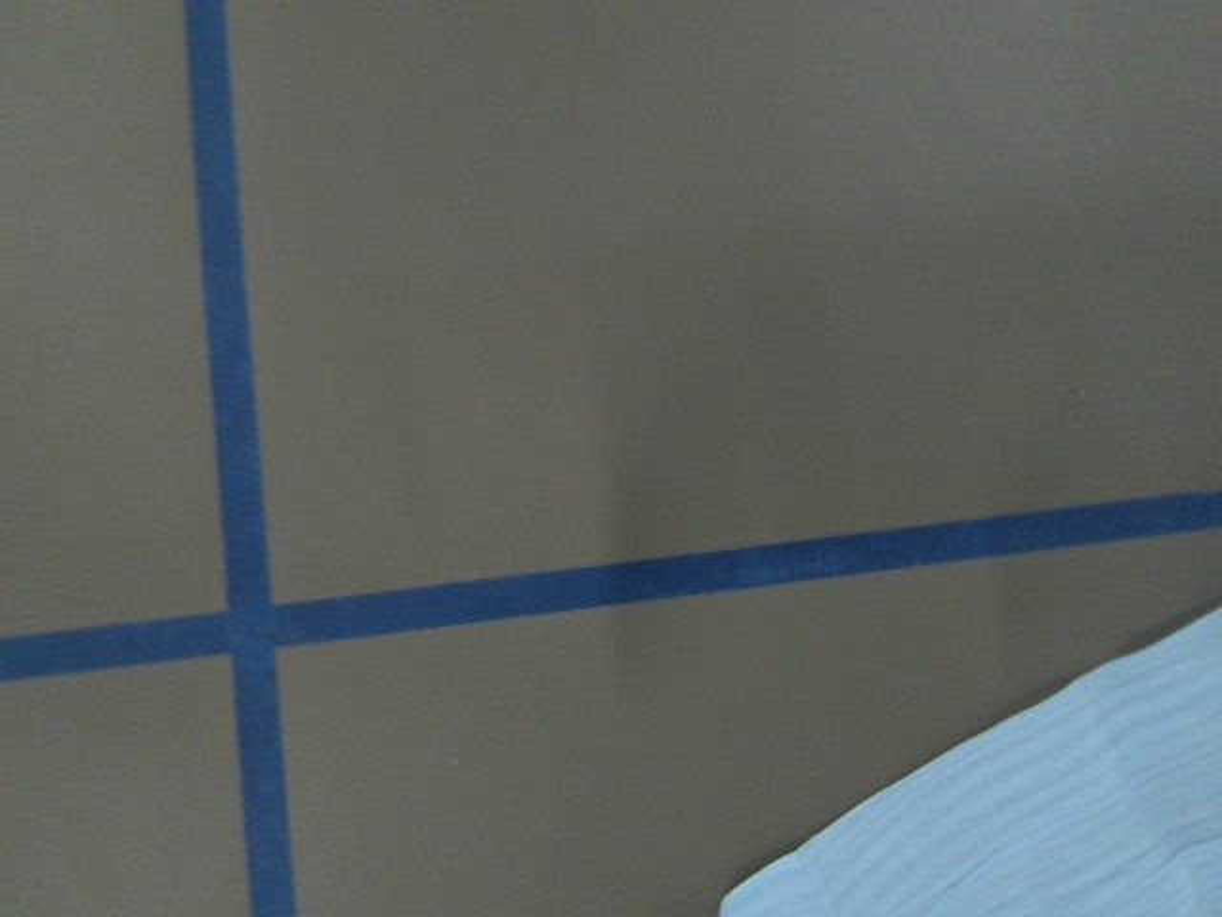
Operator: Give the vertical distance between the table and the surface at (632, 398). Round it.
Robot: 0 centimeters
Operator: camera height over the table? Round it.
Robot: 21 centimeters
